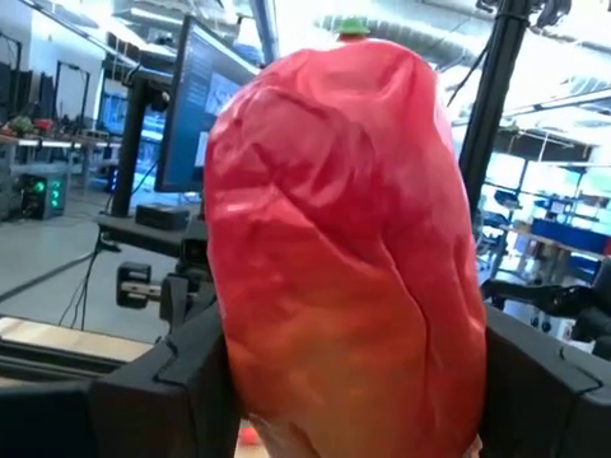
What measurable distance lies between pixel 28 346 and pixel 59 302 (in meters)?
2.46

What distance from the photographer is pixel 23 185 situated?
14.977 feet

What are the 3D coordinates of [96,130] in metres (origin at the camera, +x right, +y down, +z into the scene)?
(-2.723, -1.284, 5.390)

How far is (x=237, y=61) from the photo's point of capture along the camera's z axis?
121.2 centimetres

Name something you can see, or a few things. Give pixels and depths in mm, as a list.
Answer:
- fruit (343,248): 68 mm

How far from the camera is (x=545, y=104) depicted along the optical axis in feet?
16.75

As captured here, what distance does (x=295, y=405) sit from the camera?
7.4 cm

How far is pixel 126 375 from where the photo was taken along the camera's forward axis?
67mm

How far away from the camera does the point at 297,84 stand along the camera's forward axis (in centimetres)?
7.0

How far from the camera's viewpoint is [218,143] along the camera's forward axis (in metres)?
0.07

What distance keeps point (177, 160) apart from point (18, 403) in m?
1.07

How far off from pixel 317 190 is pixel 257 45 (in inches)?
194.28

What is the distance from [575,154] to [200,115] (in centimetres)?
564.4

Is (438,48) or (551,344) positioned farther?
(438,48)

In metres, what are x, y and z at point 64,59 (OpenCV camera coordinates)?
(-3.016, -2.126, 5.180)

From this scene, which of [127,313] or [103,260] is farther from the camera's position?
[103,260]

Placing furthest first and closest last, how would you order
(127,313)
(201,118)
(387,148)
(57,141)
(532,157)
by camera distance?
1. (532,157)
2. (57,141)
3. (127,313)
4. (201,118)
5. (387,148)

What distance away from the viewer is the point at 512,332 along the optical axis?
3.44 inches
